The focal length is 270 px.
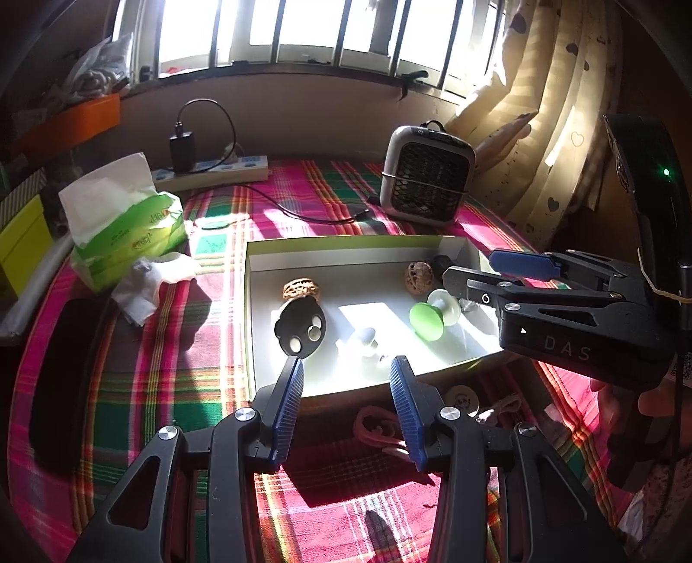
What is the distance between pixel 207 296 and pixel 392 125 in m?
0.582

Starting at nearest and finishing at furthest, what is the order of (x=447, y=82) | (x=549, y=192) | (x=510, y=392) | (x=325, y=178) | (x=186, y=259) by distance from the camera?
(x=510, y=392), (x=186, y=259), (x=325, y=178), (x=447, y=82), (x=549, y=192)

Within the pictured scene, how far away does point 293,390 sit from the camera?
9.6 cm

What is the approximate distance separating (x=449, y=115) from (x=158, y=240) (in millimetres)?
710

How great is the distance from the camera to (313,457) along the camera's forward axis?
13.9 cm

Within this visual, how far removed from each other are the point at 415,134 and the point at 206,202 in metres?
0.301

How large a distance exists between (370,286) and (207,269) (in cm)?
16.0

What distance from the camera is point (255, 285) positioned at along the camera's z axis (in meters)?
0.228

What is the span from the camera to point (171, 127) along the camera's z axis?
1.326ft

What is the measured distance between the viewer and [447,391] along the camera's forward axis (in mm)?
166

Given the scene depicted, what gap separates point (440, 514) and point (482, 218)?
49.2 cm

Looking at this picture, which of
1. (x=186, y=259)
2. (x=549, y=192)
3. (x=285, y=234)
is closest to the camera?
(x=186, y=259)

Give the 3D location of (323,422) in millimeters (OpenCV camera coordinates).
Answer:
(-14, 82, 156)

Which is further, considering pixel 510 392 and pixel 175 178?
pixel 175 178

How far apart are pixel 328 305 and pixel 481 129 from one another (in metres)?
0.615

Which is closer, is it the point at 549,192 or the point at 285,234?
the point at 285,234

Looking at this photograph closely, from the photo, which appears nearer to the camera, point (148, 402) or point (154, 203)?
point (148, 402)

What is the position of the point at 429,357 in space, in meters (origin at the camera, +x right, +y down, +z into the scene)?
(0.067, 0.050, 0.202)

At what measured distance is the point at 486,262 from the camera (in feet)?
0.834

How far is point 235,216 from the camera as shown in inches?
12.21

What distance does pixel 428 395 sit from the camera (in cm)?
8.7

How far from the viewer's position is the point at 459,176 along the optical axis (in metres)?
0.298

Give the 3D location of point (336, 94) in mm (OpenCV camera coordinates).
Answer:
(-20, -444, 470)
